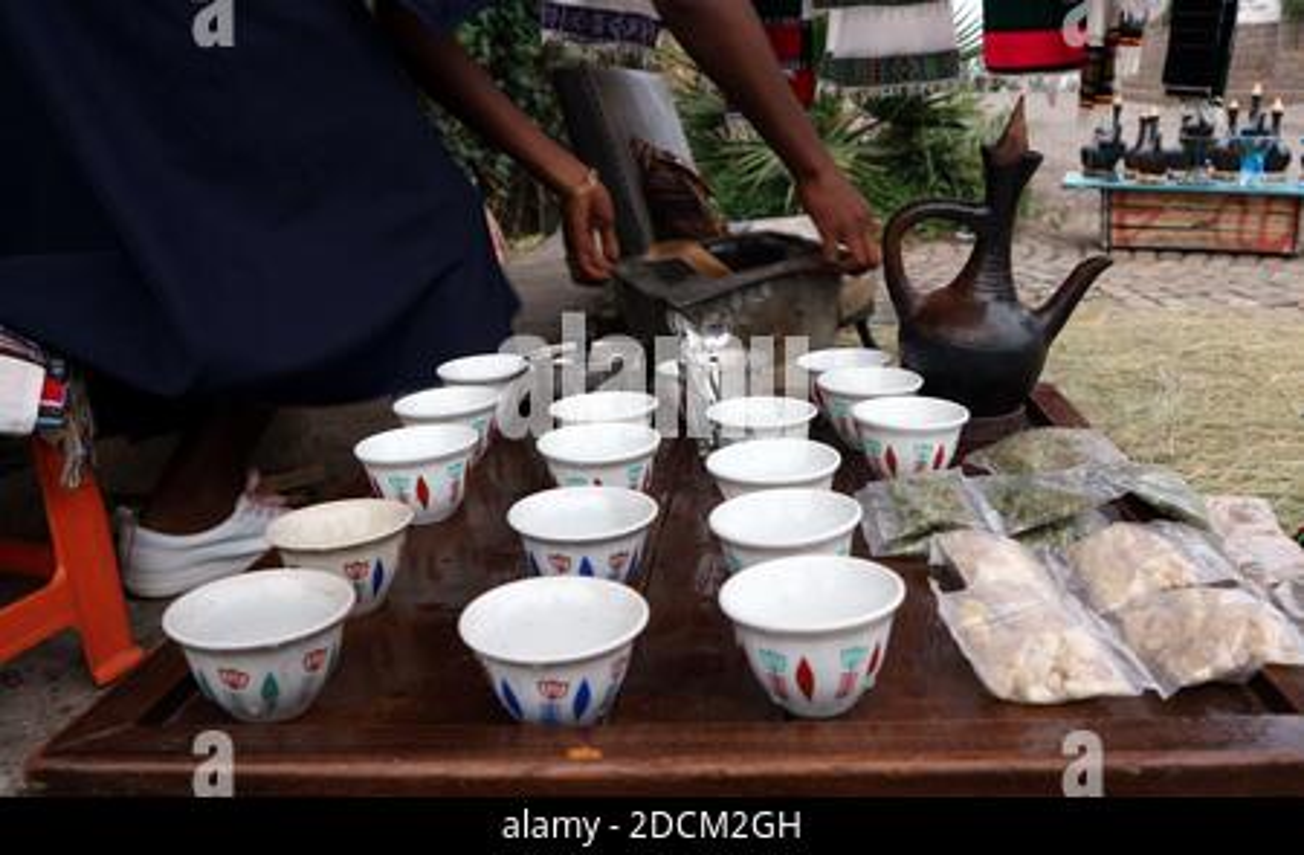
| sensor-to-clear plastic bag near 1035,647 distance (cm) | 69 |
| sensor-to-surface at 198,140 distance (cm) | 103 |
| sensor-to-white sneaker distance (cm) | 114 |
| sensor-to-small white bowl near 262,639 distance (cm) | 68 |
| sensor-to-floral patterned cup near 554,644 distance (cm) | 68 |
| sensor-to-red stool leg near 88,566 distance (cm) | 99 |
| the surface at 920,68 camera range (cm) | 145 |
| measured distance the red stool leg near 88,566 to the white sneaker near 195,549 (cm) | 14 |
